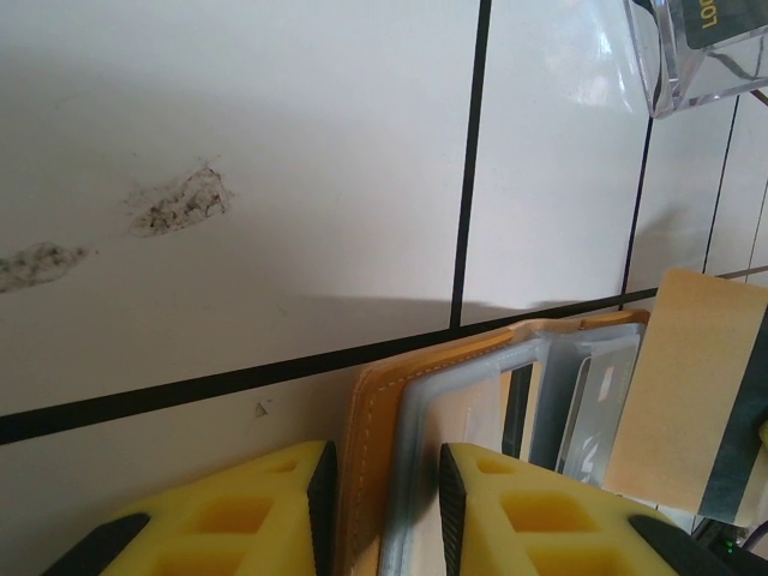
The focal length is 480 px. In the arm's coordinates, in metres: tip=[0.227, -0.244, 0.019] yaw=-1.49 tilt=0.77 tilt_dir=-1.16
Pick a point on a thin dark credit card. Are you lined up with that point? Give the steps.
Thin dark credit card: at (713, 21)
Going straight down, the gripper lands at: (388, 463)
Offset right in the picture ≈ 0.136 m
Offset up in the picture ≈ 0.103 m
Picture right, in the arm's axes = (cos(yaw), sin(yaw)) = (cos(-1.49), sin(-1.49)) = (0.081, -0.997)
Picture up, in the arm's axes = (-sin(yaw), cos(yaw)) = (0.997, 0.081)
Move = offset right × picture right + offset up × picture up = 0.136 × (0.081, -0.997) + 0.103 × (0.997, 0.081) = (0.114, -0.127) m
New position = tip + move = (0.227, -0.244) + (0.114, -0.127) = (0.341, -0.371) m
Distance to move = √(0.114² + (-0.127)²) = 0.171 m
Lined up (within 0.02 m)? 0.171 ≥ 0.02, so no
